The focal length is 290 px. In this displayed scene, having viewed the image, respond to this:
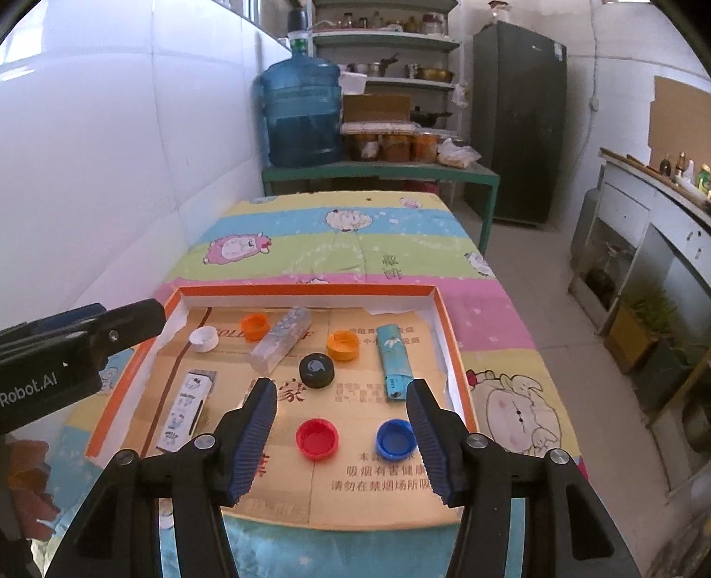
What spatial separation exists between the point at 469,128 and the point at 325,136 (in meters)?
1.439

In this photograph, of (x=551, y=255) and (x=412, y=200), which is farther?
(x=551, y=255)

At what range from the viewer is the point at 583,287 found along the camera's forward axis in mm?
1101

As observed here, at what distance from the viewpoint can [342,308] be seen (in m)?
0.315

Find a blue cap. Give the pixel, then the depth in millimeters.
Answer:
(396, 440), 187 millimeters

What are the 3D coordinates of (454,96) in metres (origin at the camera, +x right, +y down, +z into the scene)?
(0.663, -1.283, 1.528)

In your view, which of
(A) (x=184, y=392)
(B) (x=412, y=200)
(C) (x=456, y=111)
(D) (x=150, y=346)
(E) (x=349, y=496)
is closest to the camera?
(E) (x=349, y=496)

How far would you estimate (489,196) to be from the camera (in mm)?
925

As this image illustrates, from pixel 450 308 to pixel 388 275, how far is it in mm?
93

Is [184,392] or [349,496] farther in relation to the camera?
[184,392]

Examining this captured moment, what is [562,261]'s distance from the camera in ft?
4.850

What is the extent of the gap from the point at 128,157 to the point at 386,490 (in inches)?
19.47

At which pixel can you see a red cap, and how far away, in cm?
(317, 439), 18.9 cm

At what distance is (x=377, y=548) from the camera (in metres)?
0.128

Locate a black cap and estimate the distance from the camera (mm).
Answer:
(317, 371), 228 mm

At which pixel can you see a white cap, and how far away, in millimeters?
(204, 339), 257 millimeters

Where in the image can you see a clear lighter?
(281, 340)

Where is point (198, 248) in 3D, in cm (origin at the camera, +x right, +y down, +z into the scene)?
(-28.0, -7.6, 46.4)

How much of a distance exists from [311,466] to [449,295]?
24.9cm

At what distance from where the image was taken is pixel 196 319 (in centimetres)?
30.2

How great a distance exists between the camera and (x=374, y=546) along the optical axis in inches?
5.06

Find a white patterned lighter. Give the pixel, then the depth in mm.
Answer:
(185, 410), 191 mm

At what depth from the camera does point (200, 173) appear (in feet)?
1.645
